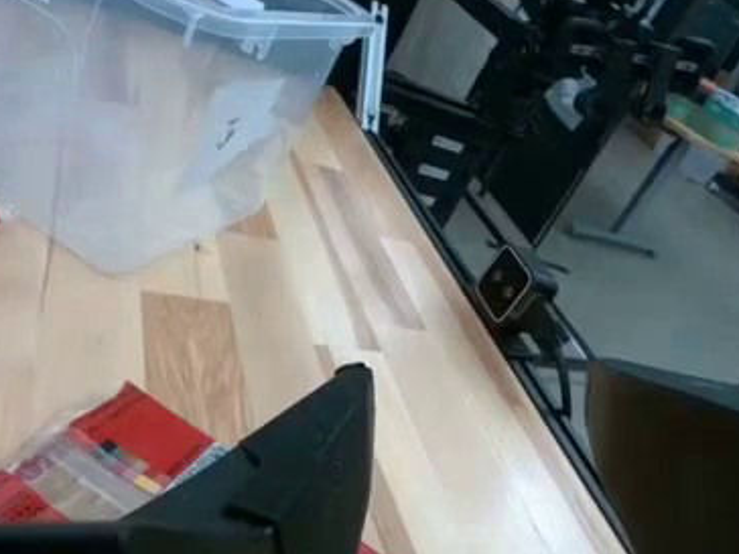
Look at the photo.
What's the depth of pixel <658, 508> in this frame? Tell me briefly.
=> The camera is separated from pixel <658, 508> by 7.5 centimeters.
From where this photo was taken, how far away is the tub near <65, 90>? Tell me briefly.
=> From where the picture was taken, the tub near <65, 90> is about 31.2 centimeters away.
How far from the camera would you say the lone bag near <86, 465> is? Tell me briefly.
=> From the lens, the lone bag near <86, 465> is about 25.3 centimeters away.
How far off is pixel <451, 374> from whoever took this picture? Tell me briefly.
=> The depth of pixel <451, 374> is 42.0 centimeters.
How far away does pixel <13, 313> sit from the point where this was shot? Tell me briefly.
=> Pixel <13, 313> lies at roughly 31.0 centimeters from the camera.
